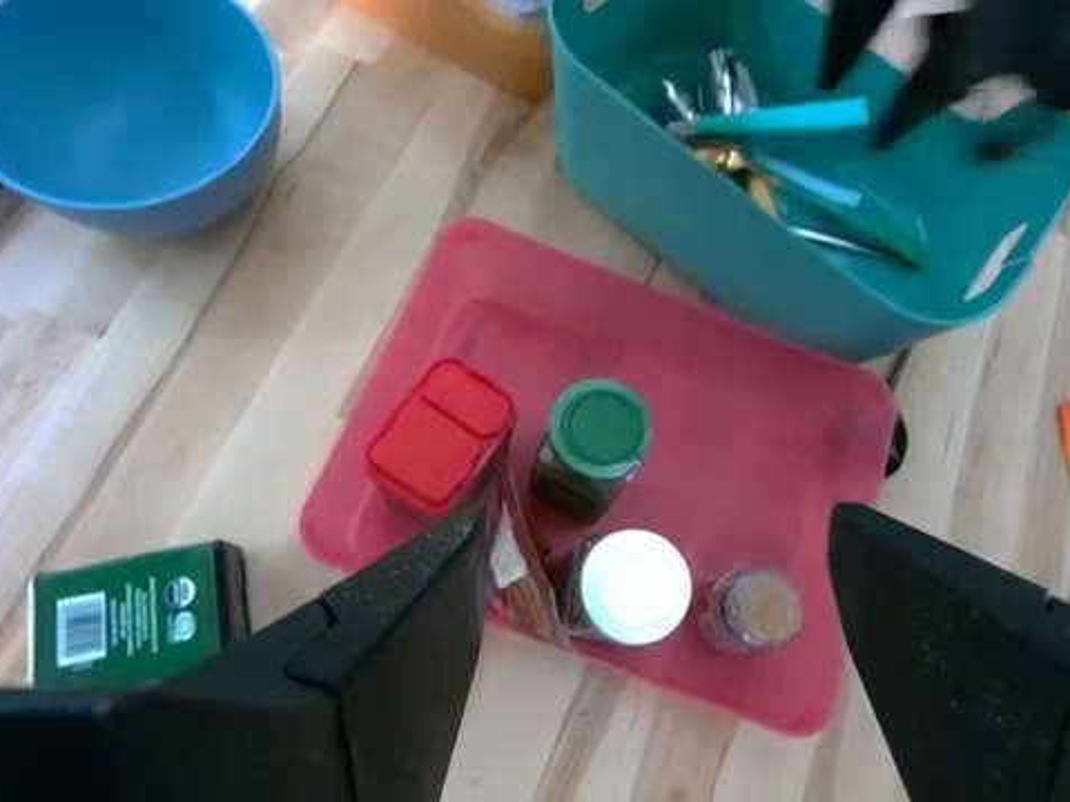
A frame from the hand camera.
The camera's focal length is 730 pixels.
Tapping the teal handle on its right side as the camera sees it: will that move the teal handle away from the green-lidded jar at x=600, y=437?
No

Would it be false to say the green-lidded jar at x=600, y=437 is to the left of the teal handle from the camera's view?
No

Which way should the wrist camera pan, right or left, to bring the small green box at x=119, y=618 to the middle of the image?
Left

